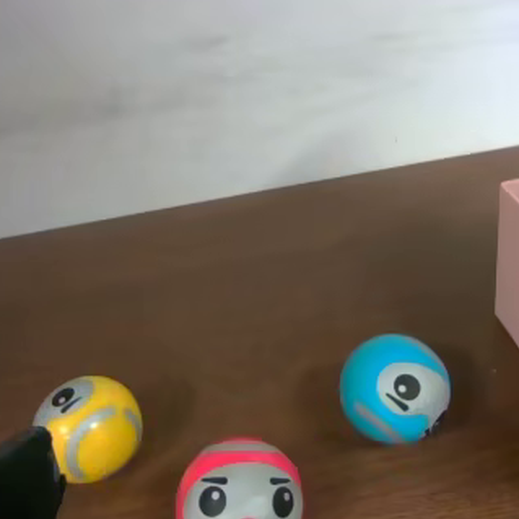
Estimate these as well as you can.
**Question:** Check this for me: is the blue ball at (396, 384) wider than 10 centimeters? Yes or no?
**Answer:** no

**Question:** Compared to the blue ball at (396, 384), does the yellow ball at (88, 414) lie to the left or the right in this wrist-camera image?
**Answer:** left

